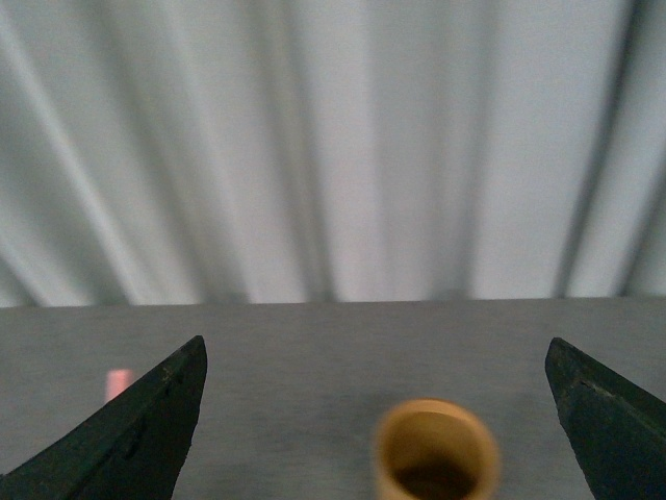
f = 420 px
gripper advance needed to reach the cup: 0.13 m
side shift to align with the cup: right: 0.07 m
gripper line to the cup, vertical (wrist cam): down: 0.22 m
